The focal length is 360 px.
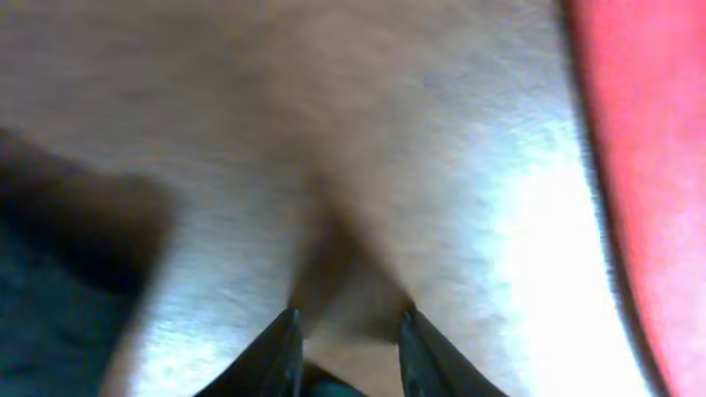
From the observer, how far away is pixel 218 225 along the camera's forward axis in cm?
8.5

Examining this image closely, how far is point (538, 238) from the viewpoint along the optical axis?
0.280 ft

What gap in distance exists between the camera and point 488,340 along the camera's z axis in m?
0.098

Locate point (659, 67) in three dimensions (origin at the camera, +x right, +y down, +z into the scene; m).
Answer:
(0.057, -0.024, 0.065)

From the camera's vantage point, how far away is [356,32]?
0.068 meters

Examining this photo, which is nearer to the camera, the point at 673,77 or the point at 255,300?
the point at 673,77

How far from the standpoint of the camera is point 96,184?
0.267ft

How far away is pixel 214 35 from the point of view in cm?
6.9

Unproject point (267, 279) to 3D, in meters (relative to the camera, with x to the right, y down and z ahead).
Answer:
(-0.021, 0.021, 0.091)

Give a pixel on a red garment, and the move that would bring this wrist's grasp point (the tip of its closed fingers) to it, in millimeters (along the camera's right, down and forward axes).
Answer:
(651,165), offset (62, -41, -22)

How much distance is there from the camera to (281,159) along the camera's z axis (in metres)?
0.078

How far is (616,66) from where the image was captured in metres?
0.067

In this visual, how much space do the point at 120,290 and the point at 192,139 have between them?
47mm

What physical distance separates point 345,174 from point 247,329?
5.2 centimetres

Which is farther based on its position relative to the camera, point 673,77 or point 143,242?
point 143,242

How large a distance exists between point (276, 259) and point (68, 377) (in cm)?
6.1

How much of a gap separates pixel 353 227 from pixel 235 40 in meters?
0.047
